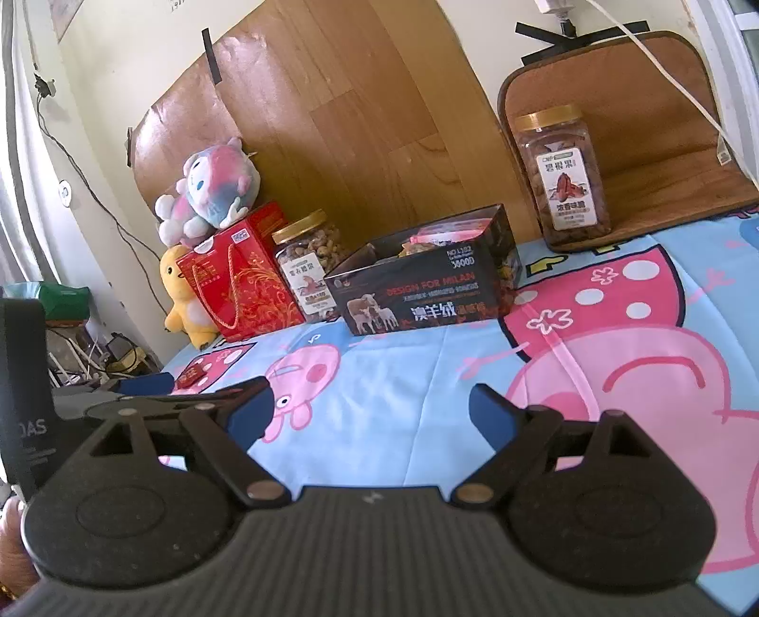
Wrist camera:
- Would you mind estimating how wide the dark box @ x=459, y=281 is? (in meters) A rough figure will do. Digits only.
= 0.22
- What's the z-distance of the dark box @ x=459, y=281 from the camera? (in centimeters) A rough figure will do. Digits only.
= 33
